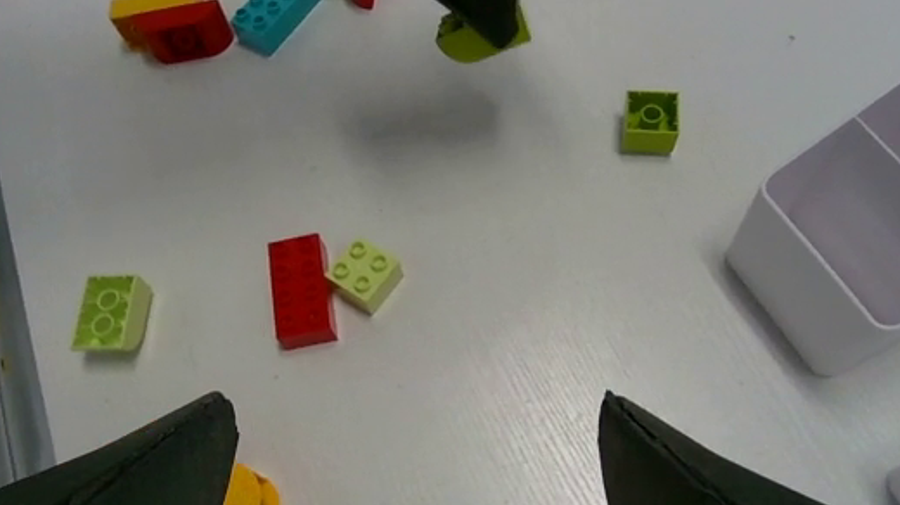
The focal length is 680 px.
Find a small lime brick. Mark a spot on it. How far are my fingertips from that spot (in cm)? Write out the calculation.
Where the fingertips would meet: at (416, 410), depth ≈ 14.9 cm
Small lime brick: at (366, 274), depth ≈ 39.1 cm
Ahead = object depth − fingertip depth = 39.1 − 14.9 = 24.2 cm
Right of the fingertips ≈ -3.9 cm
Down from the fingertips ≈ -5.2 cm
Total distance = √(ahead² + right² + down²) = √(24.2² + (-3.9)² + (-5.2)²) = 25.1 cm
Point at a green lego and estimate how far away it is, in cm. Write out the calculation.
Pixel: (111, 320)
Opposite edges: (105, 349), (121, 276)
Size in pixels = √((121 − 105)² + (349 − 276)²) = 75 px
True size ≈ 4.5 cm
Depth = focal length × true size ÷ size in pixels = 680 × 4.5 ÷ 75 = 40.8 cm
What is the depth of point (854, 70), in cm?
43.6
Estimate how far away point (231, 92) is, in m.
0.479
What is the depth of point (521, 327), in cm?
39.0
